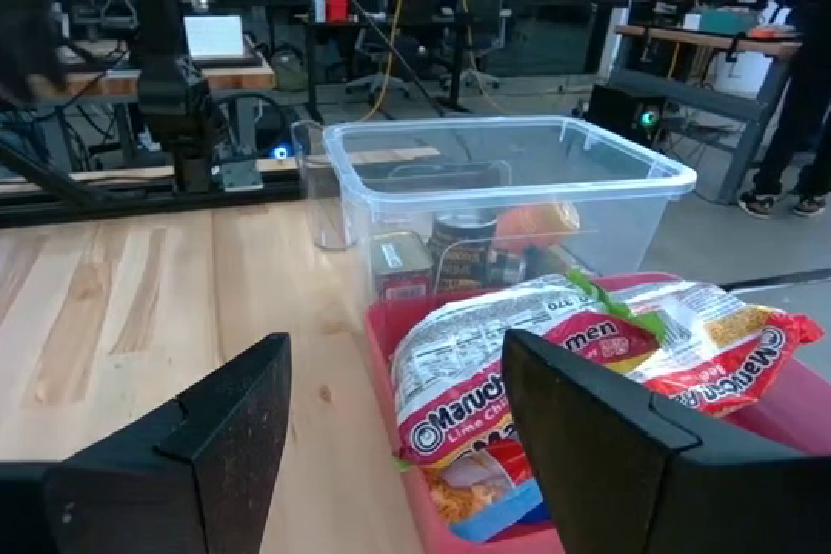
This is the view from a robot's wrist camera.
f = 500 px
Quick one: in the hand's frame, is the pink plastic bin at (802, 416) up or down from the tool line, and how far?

0.139 m down

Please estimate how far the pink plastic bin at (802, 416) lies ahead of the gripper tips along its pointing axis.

0.173 m

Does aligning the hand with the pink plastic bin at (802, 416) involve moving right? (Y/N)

Y

